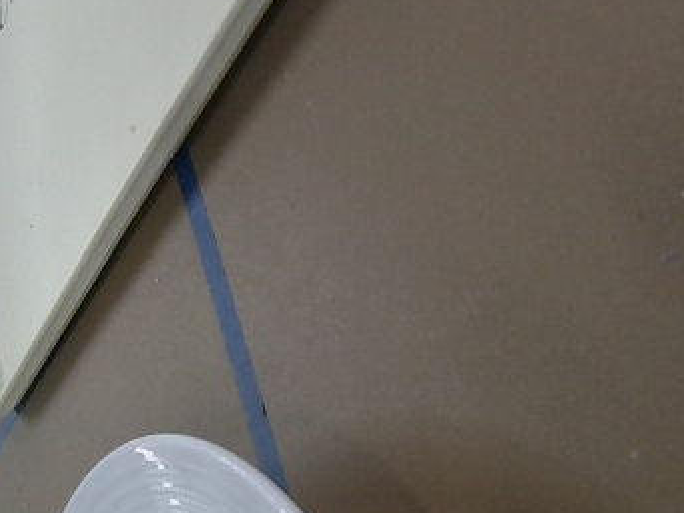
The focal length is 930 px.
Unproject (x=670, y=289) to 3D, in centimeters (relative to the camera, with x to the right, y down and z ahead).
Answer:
(5.3, 0.5, 15.3)

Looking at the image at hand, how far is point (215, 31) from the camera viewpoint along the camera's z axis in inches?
9.97

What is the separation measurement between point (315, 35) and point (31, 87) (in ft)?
0.716

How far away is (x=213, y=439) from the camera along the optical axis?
0.269 m

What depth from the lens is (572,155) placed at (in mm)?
171

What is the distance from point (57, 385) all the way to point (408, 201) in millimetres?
224

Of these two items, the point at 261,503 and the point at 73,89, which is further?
the point at 73,89

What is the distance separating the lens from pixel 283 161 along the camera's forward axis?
0.812ft

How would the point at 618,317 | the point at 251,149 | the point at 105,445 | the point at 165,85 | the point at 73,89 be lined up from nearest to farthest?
the point at 618,317 < the point at 251,149 < the point at 165,85 < the point at 105,445 < the point at 73,89

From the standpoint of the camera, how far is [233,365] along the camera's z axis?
0.262 meters

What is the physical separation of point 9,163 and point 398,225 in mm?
285

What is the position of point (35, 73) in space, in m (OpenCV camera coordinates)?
(-0.135, -0.081, 0.408)

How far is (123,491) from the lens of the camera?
0.765ft

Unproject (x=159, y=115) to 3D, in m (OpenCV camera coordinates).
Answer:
(-0.060, -0.046, 0.304)

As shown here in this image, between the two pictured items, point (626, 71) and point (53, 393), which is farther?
point (53, 393)

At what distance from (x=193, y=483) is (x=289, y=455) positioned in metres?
0.036

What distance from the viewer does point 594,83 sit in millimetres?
169

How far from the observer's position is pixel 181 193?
294 millimetres

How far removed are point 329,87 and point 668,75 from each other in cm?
9.6

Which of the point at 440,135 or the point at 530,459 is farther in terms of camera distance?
the point at 440,135

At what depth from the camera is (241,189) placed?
264 mm

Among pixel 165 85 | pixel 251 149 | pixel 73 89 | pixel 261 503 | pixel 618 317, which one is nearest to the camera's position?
pixel 618 317

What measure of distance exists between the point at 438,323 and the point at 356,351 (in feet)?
0.095
